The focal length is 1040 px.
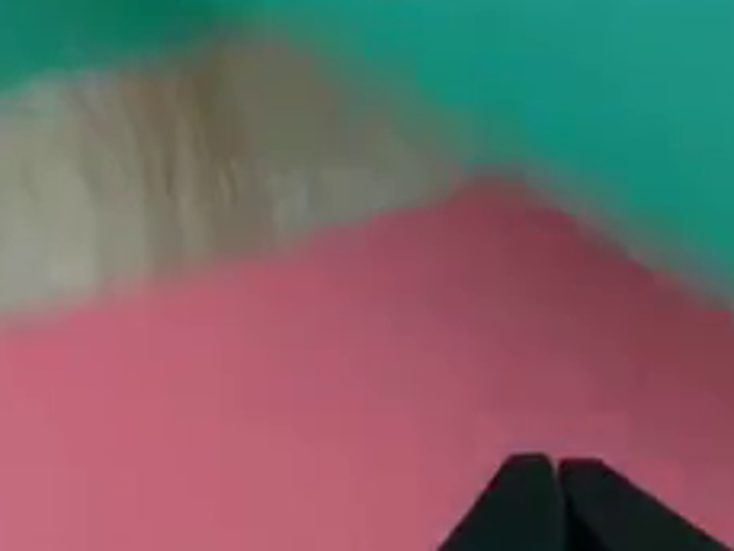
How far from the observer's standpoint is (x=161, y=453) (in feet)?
0.573

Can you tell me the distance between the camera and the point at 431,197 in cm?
17.2

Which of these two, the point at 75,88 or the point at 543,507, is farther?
the point at 75,88

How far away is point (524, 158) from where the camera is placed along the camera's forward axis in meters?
0.166

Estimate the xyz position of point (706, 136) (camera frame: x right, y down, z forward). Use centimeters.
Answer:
(5.1, -2.1, 15.3)

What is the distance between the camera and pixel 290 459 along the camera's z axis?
6.66 inches

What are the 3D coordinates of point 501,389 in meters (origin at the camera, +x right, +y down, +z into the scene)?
(0.022, 0.018, 0.163)

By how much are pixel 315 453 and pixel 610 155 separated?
0.217ft

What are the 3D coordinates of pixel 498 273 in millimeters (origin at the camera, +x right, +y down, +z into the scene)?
(21, 0, 167)

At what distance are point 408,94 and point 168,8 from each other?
48 millimetres

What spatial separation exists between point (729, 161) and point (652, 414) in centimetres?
4.0

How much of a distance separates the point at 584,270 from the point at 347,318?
3.9 cm

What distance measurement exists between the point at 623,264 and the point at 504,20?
4.2 cm

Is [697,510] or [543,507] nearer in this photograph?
[543,507]

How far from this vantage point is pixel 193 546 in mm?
170

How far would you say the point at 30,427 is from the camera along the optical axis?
181mm

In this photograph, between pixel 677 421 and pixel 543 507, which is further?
pixel 677 421

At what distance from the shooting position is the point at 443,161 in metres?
0.172

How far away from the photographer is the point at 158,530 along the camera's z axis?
0.172 meters

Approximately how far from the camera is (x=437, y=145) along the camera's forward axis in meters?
0.173

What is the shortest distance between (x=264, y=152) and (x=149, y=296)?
0.103ft
